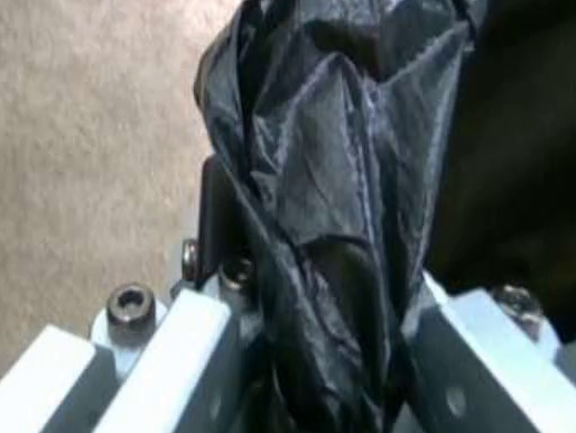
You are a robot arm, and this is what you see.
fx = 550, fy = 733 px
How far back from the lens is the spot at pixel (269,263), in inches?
3.9 inches
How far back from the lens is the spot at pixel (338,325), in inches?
3.8 inches
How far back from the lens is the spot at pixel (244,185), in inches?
4.0 inches
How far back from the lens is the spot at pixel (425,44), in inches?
4.1 inches
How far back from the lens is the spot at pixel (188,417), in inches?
3.0 inches
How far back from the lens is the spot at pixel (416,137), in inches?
4.0 inches
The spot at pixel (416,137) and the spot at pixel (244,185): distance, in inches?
1.3 inches
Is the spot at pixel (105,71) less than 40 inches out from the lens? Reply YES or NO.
YES
